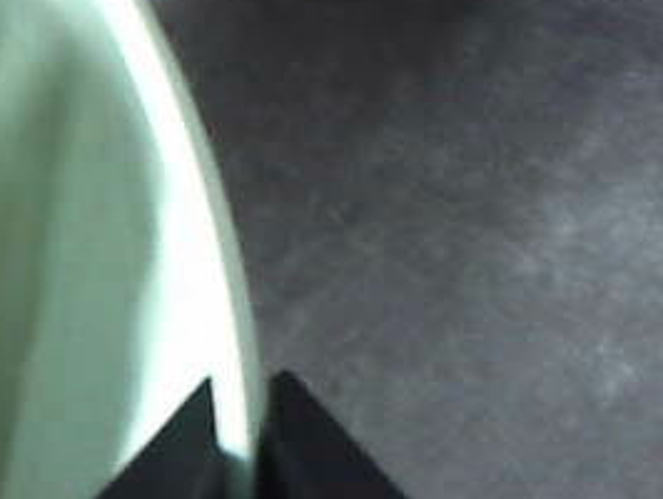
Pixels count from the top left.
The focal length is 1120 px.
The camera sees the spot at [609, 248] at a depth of 9.3 in.
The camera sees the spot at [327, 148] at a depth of 10.3 in.
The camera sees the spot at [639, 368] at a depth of 9.0 in.
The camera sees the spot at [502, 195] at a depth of 9.7 in.
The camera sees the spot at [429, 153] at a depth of 9.9 in.
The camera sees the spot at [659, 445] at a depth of 8.9 in.
